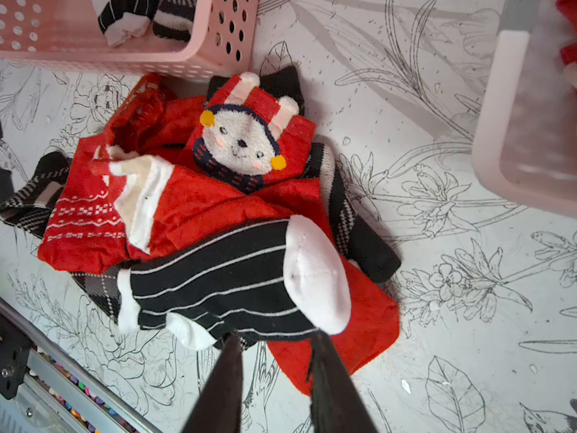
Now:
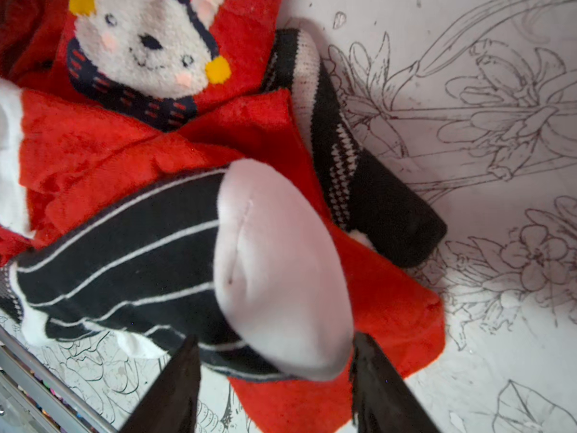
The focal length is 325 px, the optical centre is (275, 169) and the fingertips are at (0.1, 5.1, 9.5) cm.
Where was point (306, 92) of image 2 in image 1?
[327, 180]
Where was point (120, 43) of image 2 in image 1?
[227, 143]
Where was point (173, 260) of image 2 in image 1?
[255, 266]
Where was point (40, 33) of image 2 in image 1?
[169, 127]
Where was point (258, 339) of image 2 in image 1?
[306, 308]
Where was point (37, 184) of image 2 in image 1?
[164, 218]
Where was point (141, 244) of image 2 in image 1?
[234, 257]
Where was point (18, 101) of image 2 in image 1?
[171, 171]
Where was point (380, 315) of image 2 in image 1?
[363, 308]
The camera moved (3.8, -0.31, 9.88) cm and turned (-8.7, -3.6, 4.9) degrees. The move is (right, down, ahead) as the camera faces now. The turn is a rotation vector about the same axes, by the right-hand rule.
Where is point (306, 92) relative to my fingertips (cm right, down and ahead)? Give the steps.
Match in image 1: (327, 180)
Lens distortion: small
With the camera's turn undone = (327, 180) rotated by (8.7, 3.6, -4.9) degrees = (347, 125)
Disparity in x = 347 − 306 = 41 px
Pixels from centre = 347 − 275 = 72 px
Depth = (focal length × move right − pixels from centre × move ahead) / disparity = (325 × 3.8 − 72 × 9.88) / 41 = (1235 − 711.36) / 41 = 523.64 / 41 = 12.8 cm
Right of the camera ≈ 1.2 cm
Down from the camera ≈ -2.8 cm
Offset = (right, down, depth) − fingertips = (1.2, -2.8, 12.8) − (0.1, 5.1, 9.5) = (1.1, -7.9, 3.3) cm
Between the fingers? no
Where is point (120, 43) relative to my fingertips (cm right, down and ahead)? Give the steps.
Match in image 1: (227, 143)
Lens distortion: small
With the camera's turn undone = (227, 143) rotated by (8.7, 3.6, -4.9) degrees = (243, 96)
Disparity in x = 243 − 120 = 123 px
Pixels from centre = 243 − 275 = -32 px
Depth = (focal length × move right − pixels from centre × move ahead) / disparity = (325 × 3.8 − (-32) × 9.88) / 123 = (1235 − (-316.16)) / 123 = 1551.16 / 123 = 12.6 cm
Right of the camera ≈ -6.1 cm
Down from the camera ≈ -4.6 cm
Offset = (right, down, depth) − fingertips = (-6.1, -4.6, 12.6) − (0.1, 5.1, 9.5) = (-6.2, -9.7, 3.1) cm
Between the fingers? no
